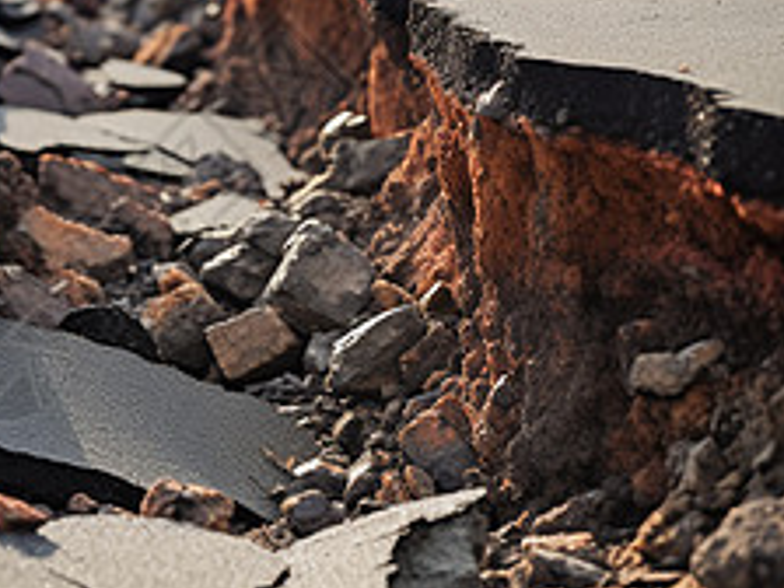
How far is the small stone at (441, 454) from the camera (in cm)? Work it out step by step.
Endpoints: (409, 420), (469, 480)
True size: about 14.0 cm
Size in the image = sqrt((469 - 409)^2 + (480 - 420)^2) = 85 px
Focal length: about 1930 px
Depth = focal length * true size / size in the image = 1930 * 14.0 / 85 = 317.9 cm
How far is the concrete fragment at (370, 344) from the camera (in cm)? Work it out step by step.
Endpoints: (329, 388), (423, 313)
True size: about 22.2 cm
Size in the image = sqrt((423 - 329)^2 + (388 - 313)^2) = 120 px
Depth = focal length * true size / size in the image = 1930 * 22.2 / 120 = 357.1 cm
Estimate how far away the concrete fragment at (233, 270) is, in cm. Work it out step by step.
Endpoints: (205, 262), (262, 293)
True size: about 14.5 cm
Size in the image = sqrt((262 - 205)^2 + (293 - 262)^2) = 65 px
Depth = focal length * true size / size in the image = 1930 * 14.5 / 65 = 430.5 cm
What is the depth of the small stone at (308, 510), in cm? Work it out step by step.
Endpoints: (283, 526), (340, 503)
True size: about 9.8 cm
Size in the image = sqrt((340 - 283)^2 + (526 - 503)^2) = 61 px
Depth = focal length * true size / size in the image = 1930 * 9.8 / 61 = 310.1 cm
